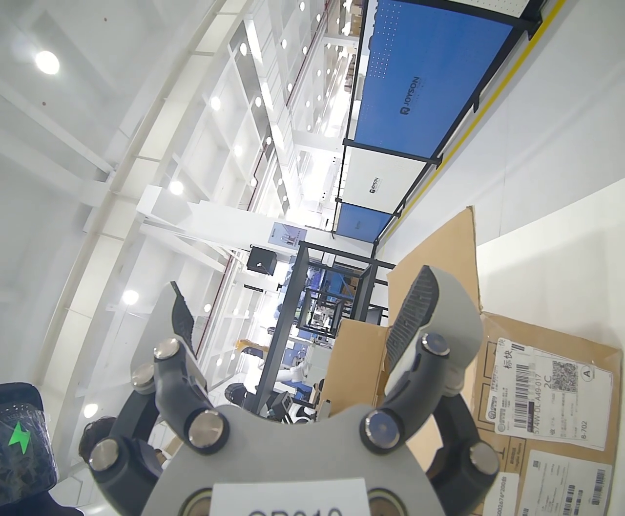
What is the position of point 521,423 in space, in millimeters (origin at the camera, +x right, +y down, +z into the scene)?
(184, 144, 187)

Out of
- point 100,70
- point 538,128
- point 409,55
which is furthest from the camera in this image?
point 100,70

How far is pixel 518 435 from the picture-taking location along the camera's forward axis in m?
0.185

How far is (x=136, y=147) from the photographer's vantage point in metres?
3.339

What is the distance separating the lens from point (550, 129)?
3.768 ft

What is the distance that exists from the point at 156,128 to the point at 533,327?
4457mm

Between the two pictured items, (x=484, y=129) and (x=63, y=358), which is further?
(x=63, y=358)

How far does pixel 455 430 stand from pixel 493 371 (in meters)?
0.188

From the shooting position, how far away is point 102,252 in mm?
3190

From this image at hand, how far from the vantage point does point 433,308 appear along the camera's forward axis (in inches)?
3.10

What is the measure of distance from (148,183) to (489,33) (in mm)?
4014

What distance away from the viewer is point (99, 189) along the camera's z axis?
322.1 centimetres

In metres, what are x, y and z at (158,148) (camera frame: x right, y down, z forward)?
(-2.143, -1.531, 3.319)

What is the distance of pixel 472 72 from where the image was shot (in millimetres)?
1841

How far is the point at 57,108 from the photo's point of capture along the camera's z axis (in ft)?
8.676

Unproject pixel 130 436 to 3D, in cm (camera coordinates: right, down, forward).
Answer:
(-5.1, 5.2, 6.5)

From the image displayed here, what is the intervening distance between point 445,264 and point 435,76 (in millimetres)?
2488

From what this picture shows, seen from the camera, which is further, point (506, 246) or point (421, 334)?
point (506, 246)

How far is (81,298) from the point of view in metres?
3.108

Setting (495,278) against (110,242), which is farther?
(110,242)

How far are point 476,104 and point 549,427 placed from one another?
110.00 inches

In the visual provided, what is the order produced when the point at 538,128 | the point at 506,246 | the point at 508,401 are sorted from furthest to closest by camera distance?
the point at 538,128 > the point at 506,246 > the point at 508,401

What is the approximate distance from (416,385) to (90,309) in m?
4.262
